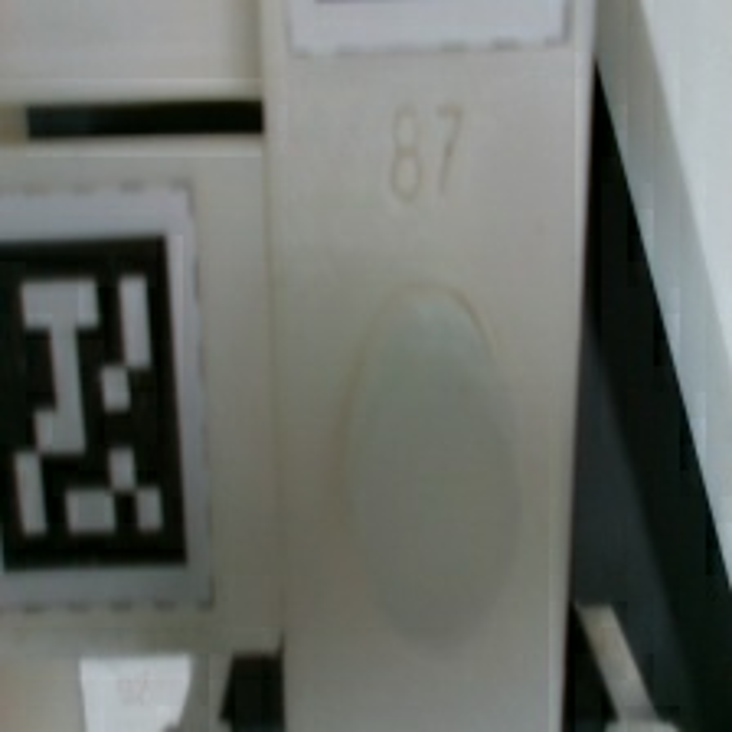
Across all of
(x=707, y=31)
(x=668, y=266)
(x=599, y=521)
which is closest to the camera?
(x=707, y=31)

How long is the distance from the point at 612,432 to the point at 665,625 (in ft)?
0.136

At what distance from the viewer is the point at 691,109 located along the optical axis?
11.7 centimetres

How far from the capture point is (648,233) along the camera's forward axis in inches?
5.59

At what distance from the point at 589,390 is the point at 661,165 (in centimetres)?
4.2

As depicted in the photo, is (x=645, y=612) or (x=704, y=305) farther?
(x=645, y=612)

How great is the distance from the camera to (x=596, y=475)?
0.157 m

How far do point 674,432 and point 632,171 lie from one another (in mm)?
49

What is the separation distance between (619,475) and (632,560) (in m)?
0.017

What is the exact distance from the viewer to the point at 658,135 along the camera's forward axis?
4.89 inches

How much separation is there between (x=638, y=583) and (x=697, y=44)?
93 mm

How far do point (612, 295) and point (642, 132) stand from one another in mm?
30

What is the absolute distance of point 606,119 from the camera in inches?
5.67

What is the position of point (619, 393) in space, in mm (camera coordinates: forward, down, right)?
(154, 6, 74)

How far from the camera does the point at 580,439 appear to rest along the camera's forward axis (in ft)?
0.509

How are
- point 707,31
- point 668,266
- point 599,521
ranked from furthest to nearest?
point 599,521
point 668,266
point 707,31

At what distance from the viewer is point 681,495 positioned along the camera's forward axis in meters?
0.158

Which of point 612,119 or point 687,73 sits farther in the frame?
point 612,119

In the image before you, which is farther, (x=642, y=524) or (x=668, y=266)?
(x=642, y=524)

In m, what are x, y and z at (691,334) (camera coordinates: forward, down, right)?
(0.138, -0.004, 0.085)

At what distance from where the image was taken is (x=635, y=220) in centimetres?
14.7

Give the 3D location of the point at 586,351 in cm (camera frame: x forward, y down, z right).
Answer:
(15.2, -0.1, 6.3)

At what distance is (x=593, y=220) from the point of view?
0.148 m
